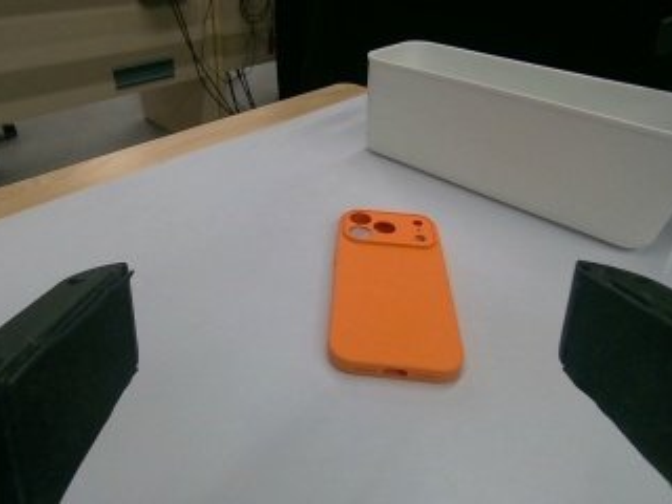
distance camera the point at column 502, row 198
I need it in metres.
The point at column 502, row 198 sits about 0.403 metres away.
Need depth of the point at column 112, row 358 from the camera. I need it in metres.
It's 0.079 metres away.
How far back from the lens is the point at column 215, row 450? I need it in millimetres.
It's roughly 207 millimetres from the lens.
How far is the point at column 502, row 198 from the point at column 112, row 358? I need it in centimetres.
That's roughly 37.8 centimetres.
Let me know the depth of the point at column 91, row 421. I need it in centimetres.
I'd estimate 7.3 centimetres.
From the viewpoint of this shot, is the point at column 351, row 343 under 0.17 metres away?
no
